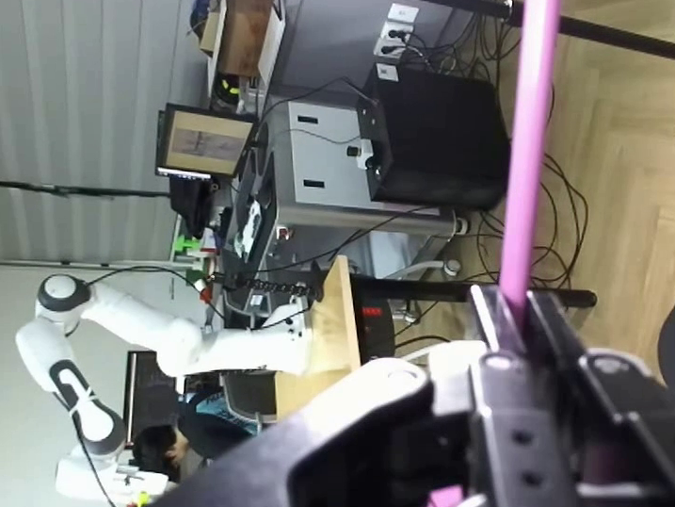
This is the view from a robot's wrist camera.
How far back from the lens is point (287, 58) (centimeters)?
294.0 cm
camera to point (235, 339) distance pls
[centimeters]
198.3 cm
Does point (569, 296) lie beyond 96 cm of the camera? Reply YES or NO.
YES
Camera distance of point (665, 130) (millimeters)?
1751 mm
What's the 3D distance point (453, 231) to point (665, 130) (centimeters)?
104.7 cm
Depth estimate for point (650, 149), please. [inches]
70.6 in
